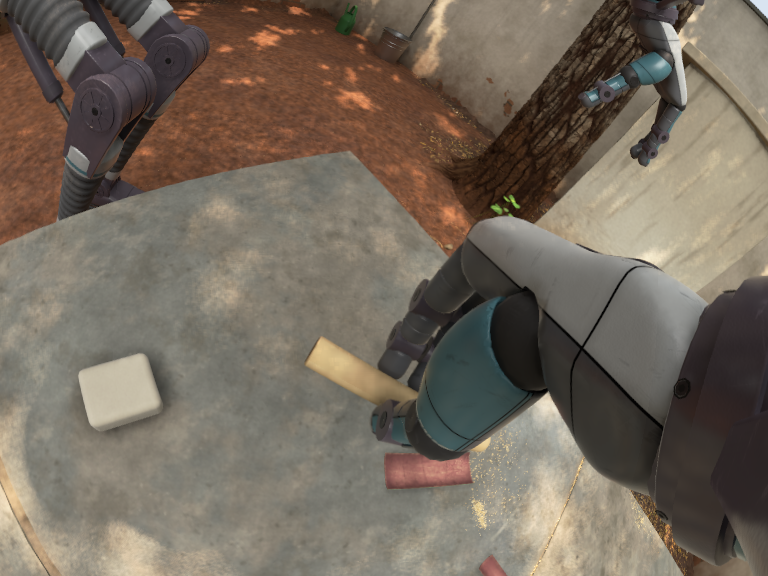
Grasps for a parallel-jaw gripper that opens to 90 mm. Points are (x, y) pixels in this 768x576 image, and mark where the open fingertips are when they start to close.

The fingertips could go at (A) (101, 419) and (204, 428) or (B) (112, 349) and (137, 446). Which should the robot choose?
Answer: B

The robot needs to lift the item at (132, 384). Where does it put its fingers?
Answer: [[112, 356], [135, 437]]

